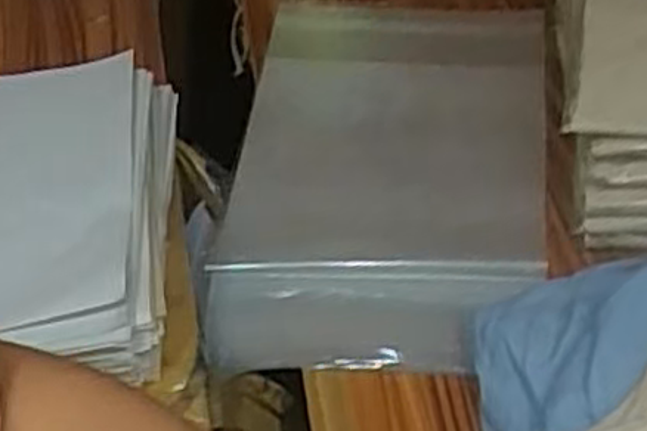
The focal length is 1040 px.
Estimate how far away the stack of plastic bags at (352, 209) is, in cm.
78.6
